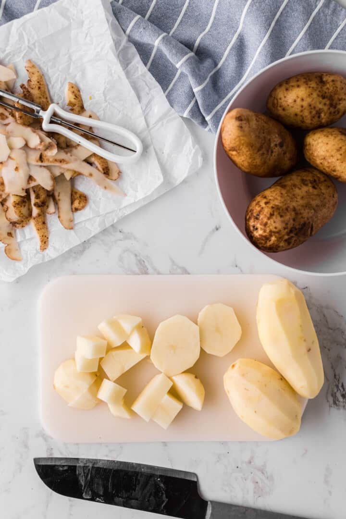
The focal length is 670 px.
### I'd like to know the distance between the brown potato at pixel 291,210 and the white plastic cutting board at pixel 152,305. [inches] Return JSON.
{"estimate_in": 8.2}

### I'd like to know the distance between the diced potato cube at pixel 151,396 and the peeled whole potato at pixel 290,336. [inches] Return JSON.
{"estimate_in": 6.3}

### I'd like to know the distance between the spot at pixel 54,414 and the peeler white handle at pixel 87,142. [inches] Return JSON.
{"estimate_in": 11.7}

### I'd like to know the distance between the spot at pixel 70,106 and the spot at pixel 243,304. [inches] Return JSON.
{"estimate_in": 11.2}

### Can you tell how far the peeler white handle at pixel 87,142 is from the camera (inches)? Return JSON.
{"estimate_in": 27.9}

### Depth of the white plastic cutting board from the viewer (inches)? Return JSON.
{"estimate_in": 29.1}

### In this picture, how far from the camera is the peeled whole potato at pixel 290,336 (inches)? Return JSON.
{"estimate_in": 26.6}

### Need to know the nearer one: the brown potato at pixel 291,210 or the diced potato cube at pixel 151,396. Return JSON.
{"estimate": "brown potato"}

